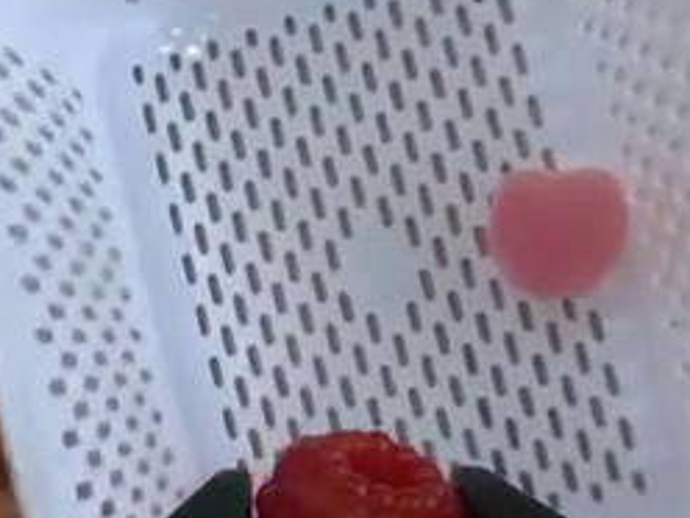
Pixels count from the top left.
Prompt: Someone meant to say 'the right one' of the raspberry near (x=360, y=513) and the pink fruit near (x=557, y=229), as the camera sees them, but said 'the left one' by mistake. Which did they intend, the pink fruit near (x=557, y=229) or the raspberry? Format: JSON
Response: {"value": "the pink fruit"}

Prompt: Which would a vertical shutter slit moving right-to-left across the frame expose first, the raspberry or the pink fruit near (x=557, y=229)? Format: JSON
Response: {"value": "the pink fruit"}

Prompt: Compared with the raspberry, does the pink fruit near (x=557, y=229) have more room between it and the photo's top edge? Format: JSON
Response: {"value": "no"}

